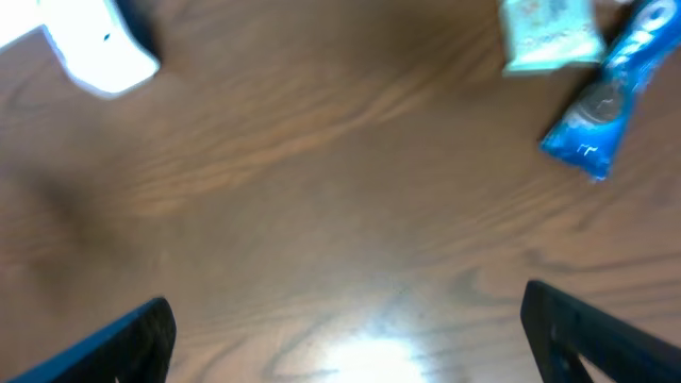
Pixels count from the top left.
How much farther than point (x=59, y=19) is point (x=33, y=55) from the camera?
12.1 cm
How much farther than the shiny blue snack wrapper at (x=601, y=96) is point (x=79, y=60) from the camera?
9.5 cm
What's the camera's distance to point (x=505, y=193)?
35.0 cm
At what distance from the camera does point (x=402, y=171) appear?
37.7 cm
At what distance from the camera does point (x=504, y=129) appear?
35.7 cm
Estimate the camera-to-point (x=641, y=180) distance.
32.3 cm
